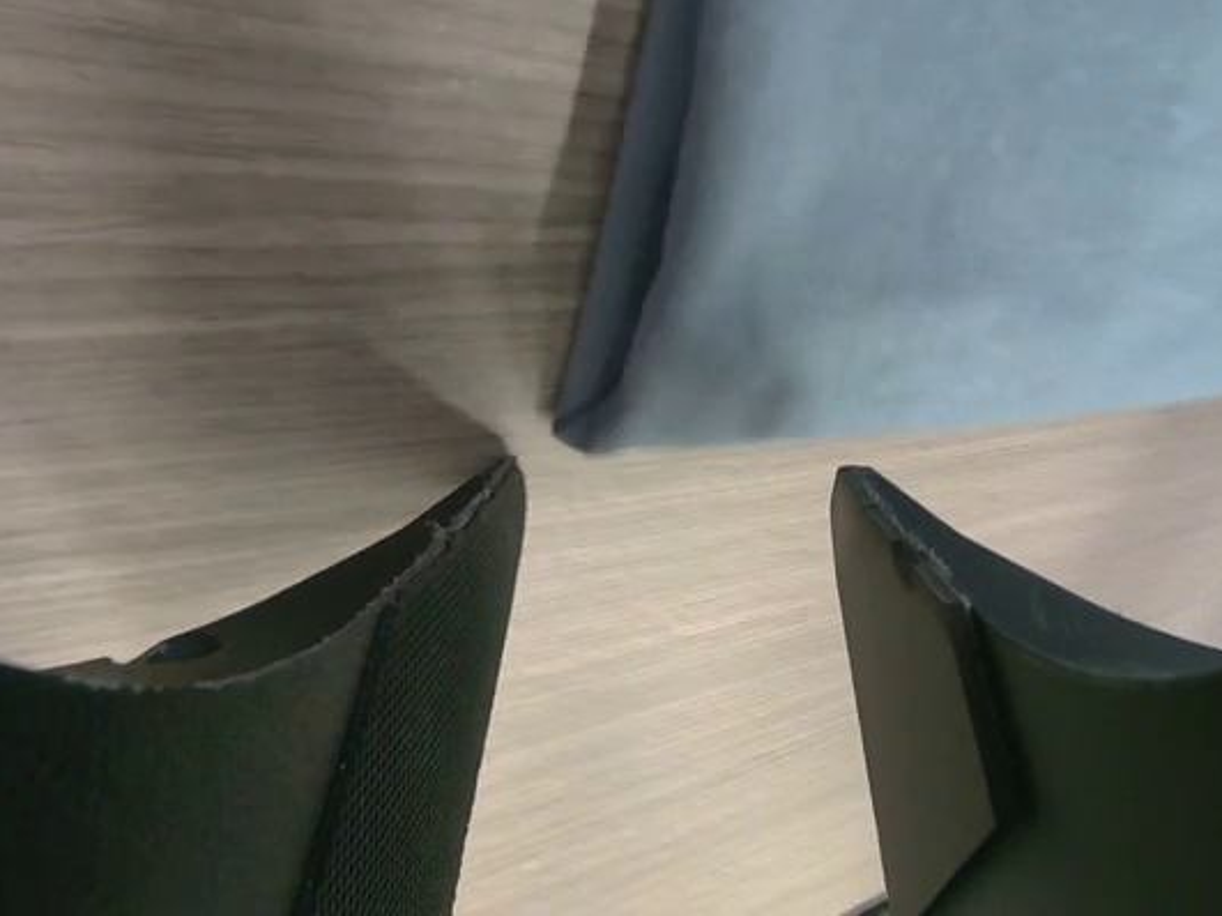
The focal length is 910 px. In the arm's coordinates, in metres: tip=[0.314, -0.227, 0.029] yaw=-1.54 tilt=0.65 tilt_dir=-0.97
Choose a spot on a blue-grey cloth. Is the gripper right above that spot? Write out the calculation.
Blue-grey cloth: pixel (1027, 120)
Where the gripper would land: (658, 458)
Offset right in the image ≈ 0.071 m
Offset up in the image ≈ 0.050 m
Image right, in the arm's axes = (cos(yaw), sin(yaw)) = (cos(-1.54), sin(-1.54)) = (0.031, -1.000)
Image up, in the arm's axes = (-sin(yaw), cos(yaw)) = (1.000, 0.031)
Move = offset right × image right + offset up × image up = 0.071 × (0.031, -1.000) + 0.050 × (1.000, 0.031) = (0.052, -0.069) m
New position = tip + move = (0.314, -0.227) + (0.052, -0.069) = (0.366, -0.296) m
Length of the move = √(0.052² + (-0.069)²) = 0.086 m
Lined up (within 0.02 m)? 0.086 ≥ 0.02, so no
